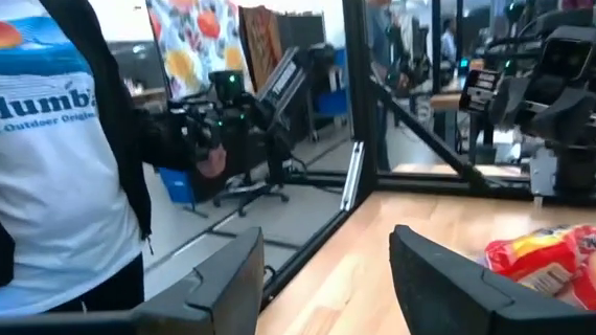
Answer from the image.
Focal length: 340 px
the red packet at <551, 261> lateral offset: 7 in to the right
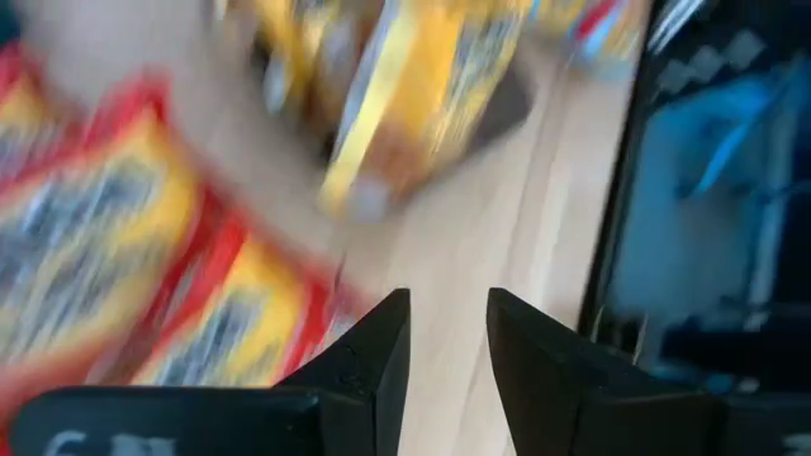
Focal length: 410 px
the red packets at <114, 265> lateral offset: 4 in to the left
